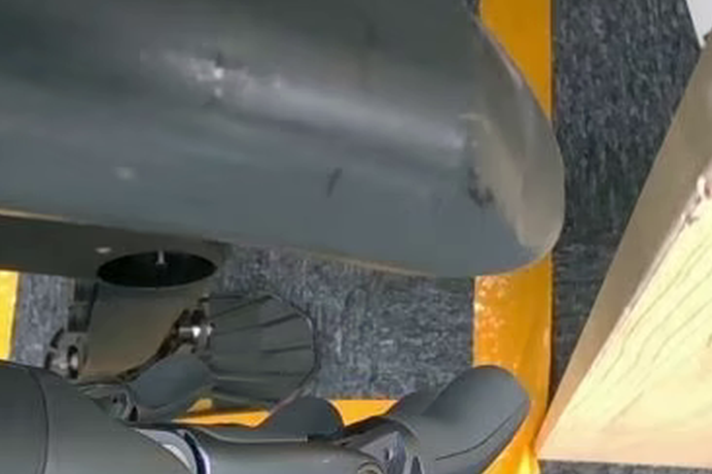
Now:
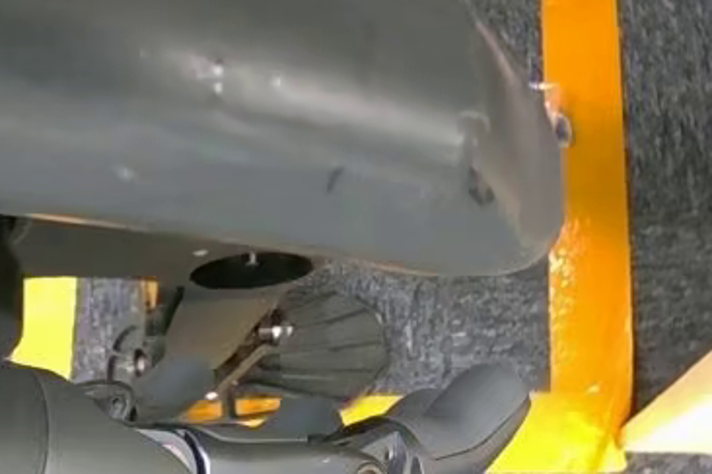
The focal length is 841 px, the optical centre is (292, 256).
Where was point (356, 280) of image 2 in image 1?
[290, 286]
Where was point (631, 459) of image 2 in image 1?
[544, 467]
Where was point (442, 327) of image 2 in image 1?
[371, 334]
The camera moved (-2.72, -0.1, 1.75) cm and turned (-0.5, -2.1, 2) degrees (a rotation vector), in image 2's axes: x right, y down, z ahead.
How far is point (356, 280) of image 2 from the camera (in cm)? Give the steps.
Same point in image 1: (290, 286)
Lens distortion: small
Corrected for the turn = (290, 286) rotated by (0.5, 2.1, -2) degrees = (322, 278)
Parallax in x = 322 - 356 = -34 px
Pixels from centre = 322 - 292 = 30 px
Depth = (focal length * move right - pixels from centre * move ahead) / parallax = (841 * (-2.72) - 30 * 1.75) / (-34) = (-2287.52 - 52.5) / (-34) = -2340.02 / (-34) = 68.8 cm
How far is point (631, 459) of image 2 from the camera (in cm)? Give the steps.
Same point in image 1: (544, 467)
Lens distortion: small
Corrected for the turn = (544, 467) rotated by (0.5, 2.1, -2) degrees = (585, 452)
Parallax in x = 585 - 631 = -46 px
Pixels from centre = 585 - 292 = 293 px
Depth = (focal length * move right - pixels from centre * move ahead) / parallax = (841 * (-2.72) - 293 * 1.75) / (-46) = (-2287.52 - 512.75) / (-46) = -2800.27 / (-46) = 60.9 cm
